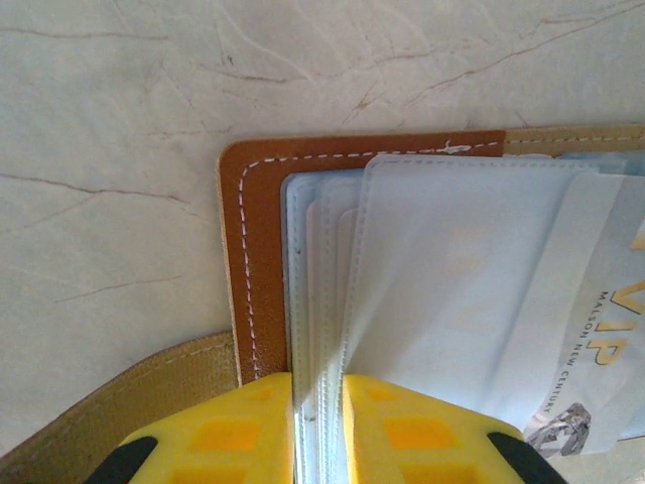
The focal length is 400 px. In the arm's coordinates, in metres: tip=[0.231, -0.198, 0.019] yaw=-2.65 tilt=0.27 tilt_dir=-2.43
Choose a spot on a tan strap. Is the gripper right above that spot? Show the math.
Tan strap: pixel (191, 372)
Going straight down, the gripper lands at: (320, 393)
Error right in the image ≈ -0.028 m
Error up in the image ≈ 0.009 m
Image right, in the arm's axes = (cos(yaw), sin(yaw)) = (cos(-2.65), sin(-2.65)) = (-0.882, -0.472)
Image up, in the arm's axes = (-sin(yaw), cos(yaw)) = (0.472, -0.882)
Move = error right × image right + error up × image up = -0.028 × (-0.882, -0.472) + 0.009 × (0.472, -0.882) = (0.029, 0.005) m
Goal = tip + move = (0.231, -0.198) + (0.029, 0.005) = (0.260, -0.193) m
Length of the move = √(0.029² + 0.005²) = 0.029 m
Lined up (within 0.02 m)? 0.029 ≥ 0.02, so no
